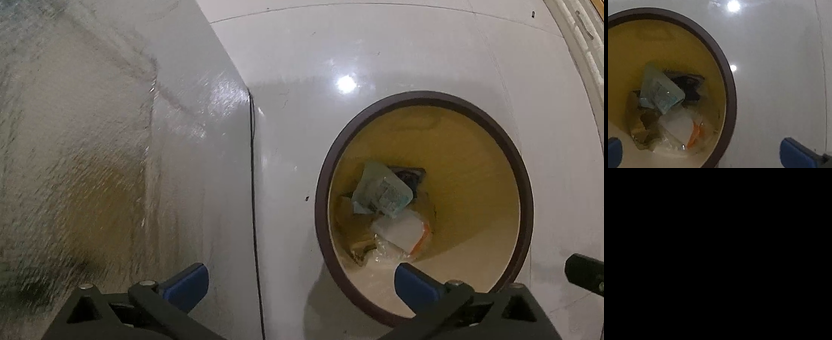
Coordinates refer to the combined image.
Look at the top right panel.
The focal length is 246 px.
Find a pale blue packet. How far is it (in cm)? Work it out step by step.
Pixel: (662, 93)
Edge pixels: (642, 79), (672, 108)
Span in pixels = √((672 - 642)² + (108 - 79)²) = 42 px
Physical span ≈ 8.2 cm
Distance = focal length × physical span / span in pixels = 246 × 8.2 / 42 = 48.0 cm
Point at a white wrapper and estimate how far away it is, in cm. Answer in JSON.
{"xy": [676, 126], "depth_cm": 51.1}
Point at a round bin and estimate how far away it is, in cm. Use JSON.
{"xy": [646, 36], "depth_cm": 35.8}
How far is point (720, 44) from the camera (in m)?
0.56
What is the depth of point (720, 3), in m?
0.58
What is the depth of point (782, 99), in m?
0.53
